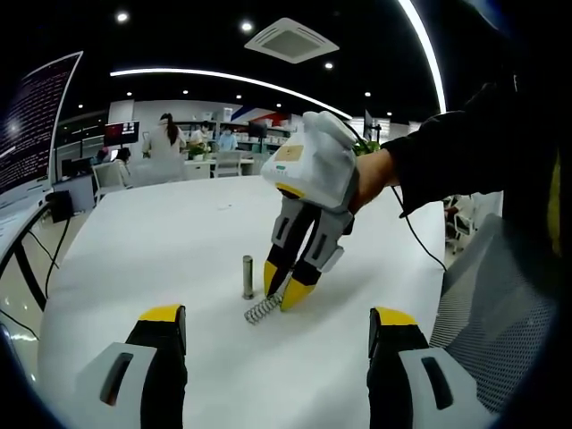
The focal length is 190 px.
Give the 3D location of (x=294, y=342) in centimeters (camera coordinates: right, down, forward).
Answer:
(1.1, 12.4, 16.4)

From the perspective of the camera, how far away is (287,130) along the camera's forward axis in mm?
5979

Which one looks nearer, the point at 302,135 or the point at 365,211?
the point at 302,135

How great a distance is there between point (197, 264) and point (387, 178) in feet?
0.980

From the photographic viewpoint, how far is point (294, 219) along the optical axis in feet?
0.687

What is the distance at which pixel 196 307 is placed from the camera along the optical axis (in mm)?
194

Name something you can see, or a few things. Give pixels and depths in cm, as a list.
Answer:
- pin (247, 277): 21.2 cm

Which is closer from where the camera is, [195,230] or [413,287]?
[413,287]

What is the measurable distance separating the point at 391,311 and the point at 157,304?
0.244 m

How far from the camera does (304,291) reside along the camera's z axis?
7.56 inches

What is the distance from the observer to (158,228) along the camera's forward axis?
38.2 centimetres

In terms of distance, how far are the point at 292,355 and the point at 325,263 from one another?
0.099 meters

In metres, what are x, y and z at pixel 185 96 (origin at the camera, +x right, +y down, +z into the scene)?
(-2.954, -3.758, 4.219)

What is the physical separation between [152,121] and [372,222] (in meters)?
6.083

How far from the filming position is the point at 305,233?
0.218 m

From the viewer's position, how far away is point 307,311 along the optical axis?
0.681ft

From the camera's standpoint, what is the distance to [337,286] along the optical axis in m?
0.256

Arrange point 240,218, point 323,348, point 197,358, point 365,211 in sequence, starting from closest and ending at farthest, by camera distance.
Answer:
1. point 197,358
2. point 323,348
3. point 240,218
4. point 365,211
